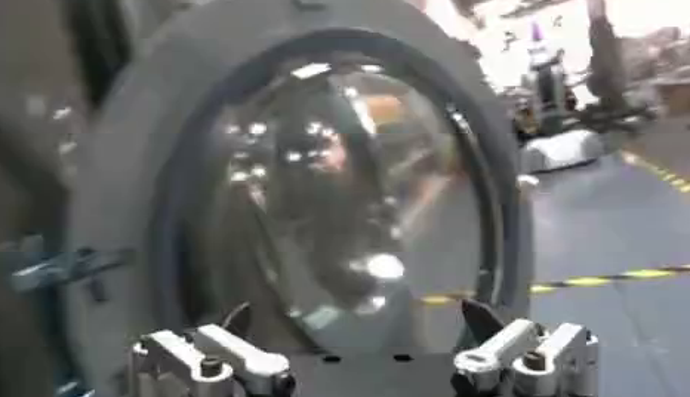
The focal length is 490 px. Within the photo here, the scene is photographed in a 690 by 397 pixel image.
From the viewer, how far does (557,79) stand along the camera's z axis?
4.225m

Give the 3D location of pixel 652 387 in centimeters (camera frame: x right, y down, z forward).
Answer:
(64.9, 39.9, 103.1)

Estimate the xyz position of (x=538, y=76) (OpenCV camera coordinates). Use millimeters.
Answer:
(1668, -1053, 4225)

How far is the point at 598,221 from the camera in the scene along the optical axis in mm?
2399

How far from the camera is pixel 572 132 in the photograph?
169.30 inches

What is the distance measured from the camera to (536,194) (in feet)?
11.768

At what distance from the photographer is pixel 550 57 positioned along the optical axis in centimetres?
409.1

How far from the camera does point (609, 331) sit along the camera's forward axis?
1317 mm

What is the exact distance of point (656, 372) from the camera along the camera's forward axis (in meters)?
1.079

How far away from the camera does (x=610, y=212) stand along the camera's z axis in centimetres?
249.1

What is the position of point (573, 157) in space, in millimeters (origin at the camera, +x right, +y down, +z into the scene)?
(1952, -346, 4179)

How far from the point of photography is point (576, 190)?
131.39 inches
